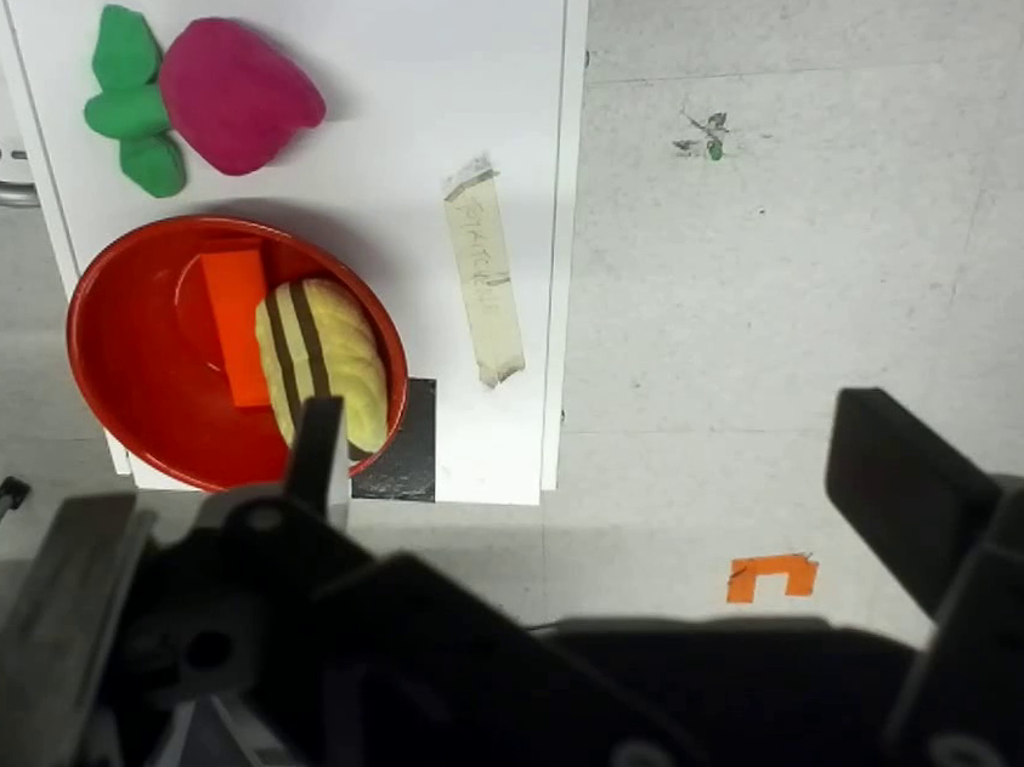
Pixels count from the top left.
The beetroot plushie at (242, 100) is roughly 6.0 cm across.
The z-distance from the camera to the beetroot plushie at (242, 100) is 34.6 cm.
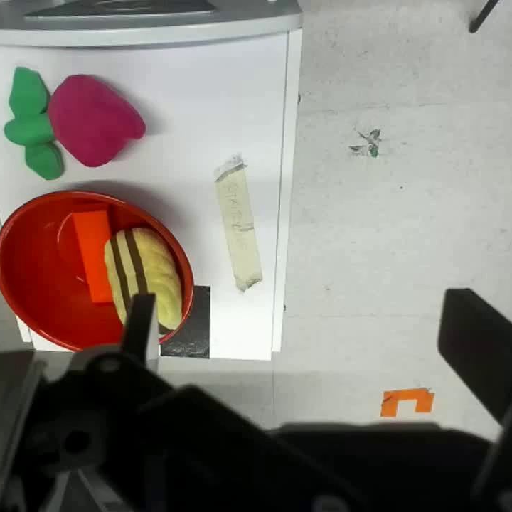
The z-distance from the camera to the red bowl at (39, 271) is 45.2 cm.
